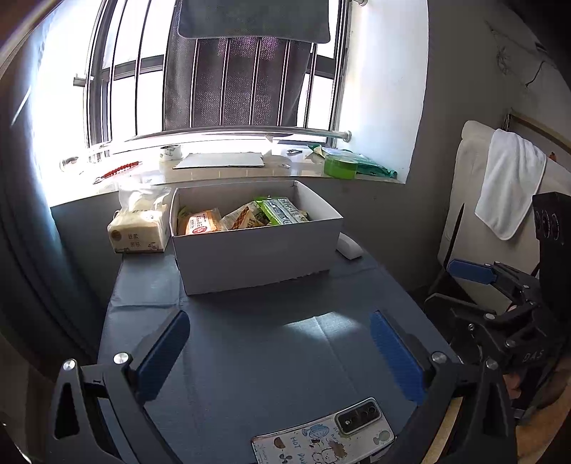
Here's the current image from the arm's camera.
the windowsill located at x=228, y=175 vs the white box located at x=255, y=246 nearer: the white box
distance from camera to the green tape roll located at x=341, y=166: 0.576 m
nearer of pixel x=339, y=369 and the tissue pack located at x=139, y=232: pixel x=339, y=369
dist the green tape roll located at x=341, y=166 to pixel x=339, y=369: 0.513 m
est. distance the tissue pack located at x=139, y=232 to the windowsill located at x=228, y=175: 0.261 m
